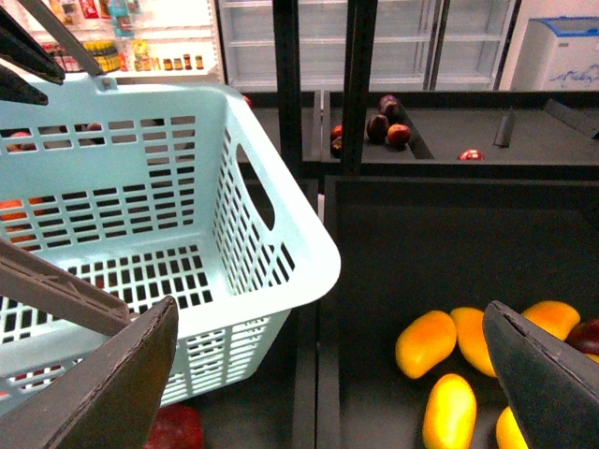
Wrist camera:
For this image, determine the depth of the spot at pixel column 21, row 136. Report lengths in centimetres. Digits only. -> 35.7
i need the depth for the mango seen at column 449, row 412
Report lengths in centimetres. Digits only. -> 43.6
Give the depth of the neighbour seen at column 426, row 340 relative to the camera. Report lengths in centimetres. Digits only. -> 52.9
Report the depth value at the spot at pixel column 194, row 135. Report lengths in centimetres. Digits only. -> 41.2
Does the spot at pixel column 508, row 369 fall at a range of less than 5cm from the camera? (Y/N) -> N.
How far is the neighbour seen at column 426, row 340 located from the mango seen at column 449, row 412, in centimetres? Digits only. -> 10.9
